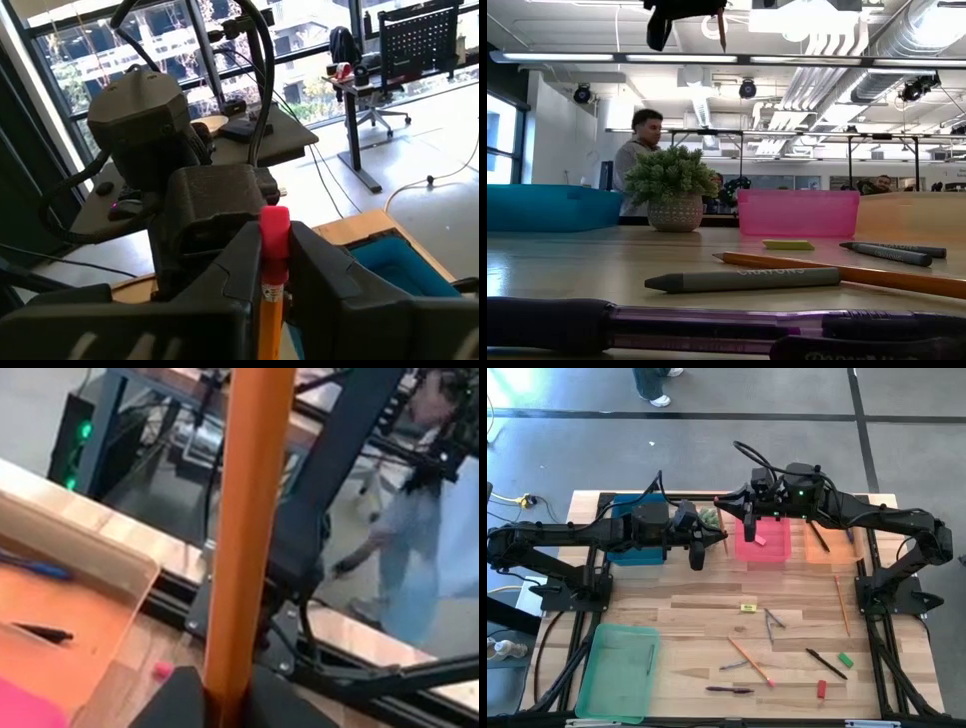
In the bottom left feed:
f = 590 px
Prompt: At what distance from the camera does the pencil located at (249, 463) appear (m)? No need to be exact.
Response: Approximately 0.08 metres.

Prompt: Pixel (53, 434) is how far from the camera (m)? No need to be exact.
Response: I'd say 3.00 metres.

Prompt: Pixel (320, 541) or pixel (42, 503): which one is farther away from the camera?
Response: The farther one is pixel (42, 503).

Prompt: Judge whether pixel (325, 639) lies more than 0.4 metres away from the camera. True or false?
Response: True.

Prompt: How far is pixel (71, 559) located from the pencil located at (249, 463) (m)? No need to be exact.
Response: The distance is about 0.59 metres.

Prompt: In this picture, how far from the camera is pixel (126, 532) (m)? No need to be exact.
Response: Roughly 0.76 metres from the viewpoint.

